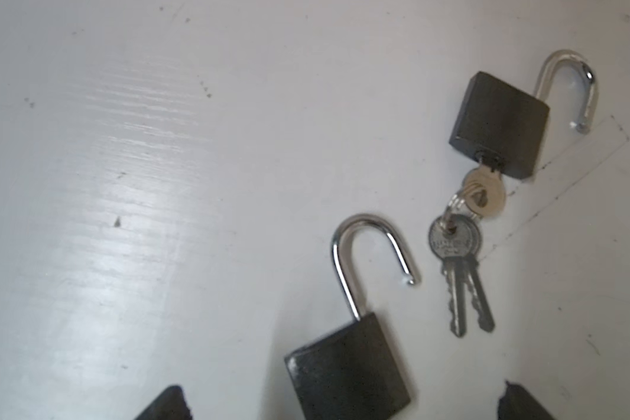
[request] Suppose the robot is aiming for the shackle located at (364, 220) but is positioned above the dark padlock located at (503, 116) by mistake. To fix this, should it move left or right?
[reply] left
[request] Which side of centre would the dark padlock appear on in a copy of this photo wrongly mirrored left-to-right twice, right or left?
[reply] right
